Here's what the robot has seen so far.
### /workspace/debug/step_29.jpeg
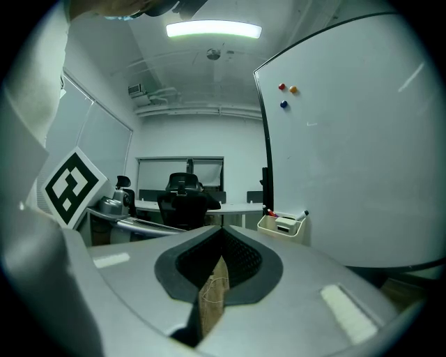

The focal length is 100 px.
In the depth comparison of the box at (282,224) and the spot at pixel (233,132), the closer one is the box at (282,224).
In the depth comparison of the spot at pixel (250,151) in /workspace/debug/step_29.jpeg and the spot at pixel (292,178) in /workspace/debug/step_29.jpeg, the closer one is the spot at pixel (292,178) in /workspace/debug/step_29.jpeg.
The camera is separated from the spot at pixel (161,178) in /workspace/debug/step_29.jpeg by 2.16 metres.
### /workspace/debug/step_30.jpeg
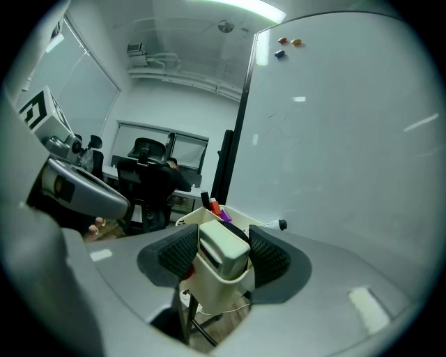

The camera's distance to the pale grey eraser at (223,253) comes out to 0.07 metres.
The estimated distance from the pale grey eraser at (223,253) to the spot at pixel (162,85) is 2.89 metres.
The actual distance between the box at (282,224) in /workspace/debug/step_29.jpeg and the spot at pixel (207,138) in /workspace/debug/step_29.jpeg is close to 2.31 metres.
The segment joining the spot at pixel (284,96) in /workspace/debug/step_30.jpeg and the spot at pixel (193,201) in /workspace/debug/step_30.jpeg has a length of 2.31 metres.
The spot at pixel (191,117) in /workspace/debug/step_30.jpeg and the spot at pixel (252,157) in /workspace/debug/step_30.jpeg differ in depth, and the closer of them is the spot at pixel (252,157) in /workspace/debug/step_30.jpeg.
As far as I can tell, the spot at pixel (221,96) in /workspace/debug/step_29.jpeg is 2.21 metres from the camera.
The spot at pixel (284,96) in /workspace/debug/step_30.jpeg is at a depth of 0.15 metres.
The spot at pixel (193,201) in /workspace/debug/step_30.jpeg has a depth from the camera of 2.21 metres.
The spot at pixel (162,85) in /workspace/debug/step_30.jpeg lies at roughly 1.67 metres from the camera.
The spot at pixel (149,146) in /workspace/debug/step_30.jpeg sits 0.73 metres from the camera.
